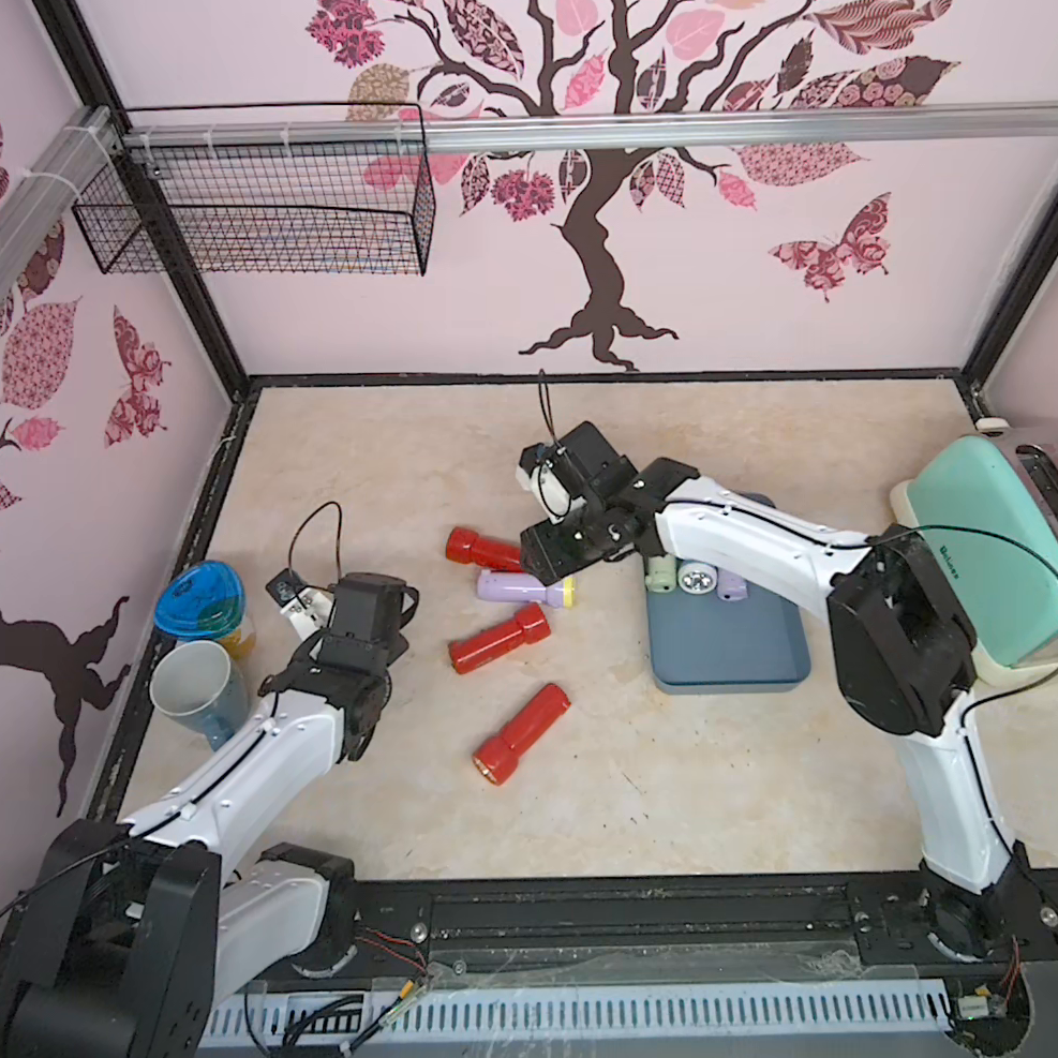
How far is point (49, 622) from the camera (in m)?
0.845
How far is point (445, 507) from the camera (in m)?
1.091
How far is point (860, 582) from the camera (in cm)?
55.8
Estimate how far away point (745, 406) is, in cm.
120.9
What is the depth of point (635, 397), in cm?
122.6
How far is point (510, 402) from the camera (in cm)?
121.3
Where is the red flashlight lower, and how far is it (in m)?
(494, 763), 0.822 m
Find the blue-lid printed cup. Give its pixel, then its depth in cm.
(204, 599), 87.9 cm
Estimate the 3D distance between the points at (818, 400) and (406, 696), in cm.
75.5
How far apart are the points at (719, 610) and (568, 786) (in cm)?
27.6
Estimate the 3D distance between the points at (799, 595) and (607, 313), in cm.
70.5
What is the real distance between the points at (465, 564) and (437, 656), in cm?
12.4
